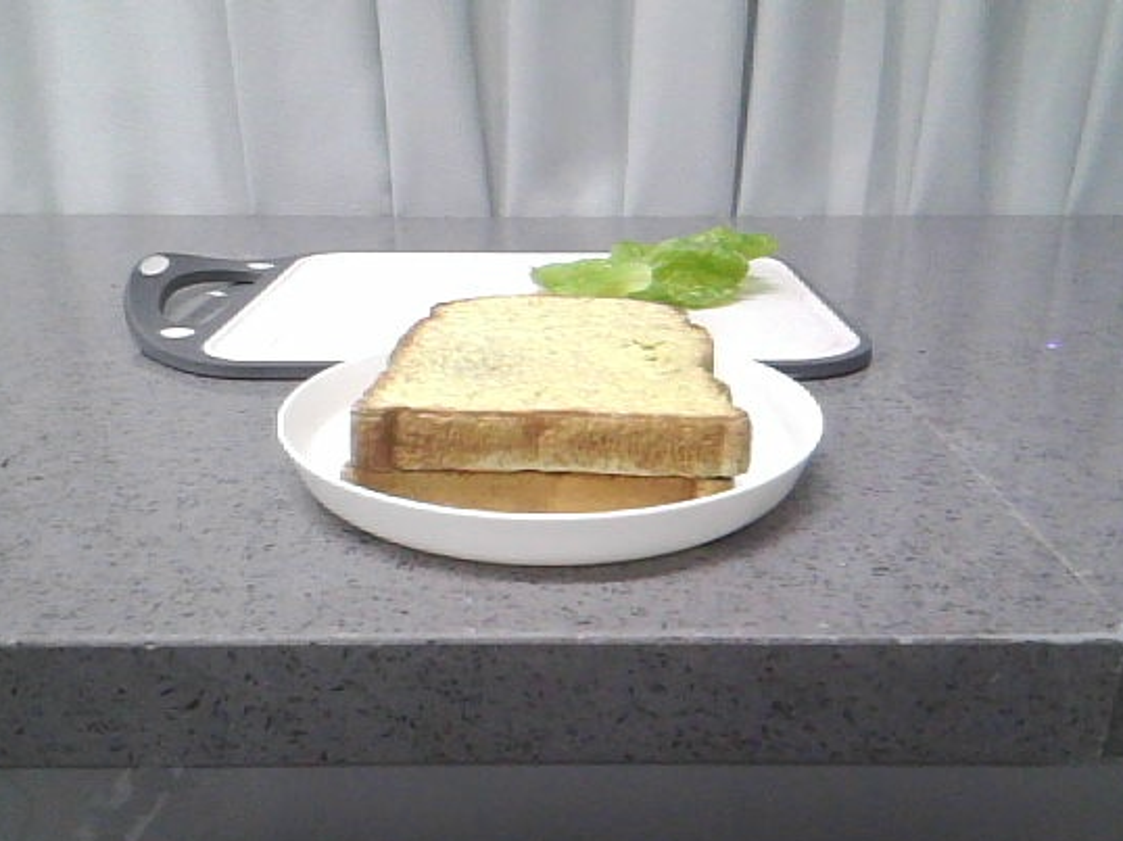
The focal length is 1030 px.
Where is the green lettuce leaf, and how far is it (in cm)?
(689, 270), 54.5 cm
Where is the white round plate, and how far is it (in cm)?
(322, 414), 37.8 cm
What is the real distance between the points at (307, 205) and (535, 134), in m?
0.195
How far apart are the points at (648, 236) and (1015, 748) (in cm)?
63.9
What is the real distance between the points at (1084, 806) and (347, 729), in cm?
21.9
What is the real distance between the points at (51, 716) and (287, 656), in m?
0.066
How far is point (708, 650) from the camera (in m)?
0.260
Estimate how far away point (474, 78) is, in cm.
83.3
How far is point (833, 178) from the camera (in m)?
0.849
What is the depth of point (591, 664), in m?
0.261
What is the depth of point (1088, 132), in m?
0.820
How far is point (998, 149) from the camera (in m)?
0.859
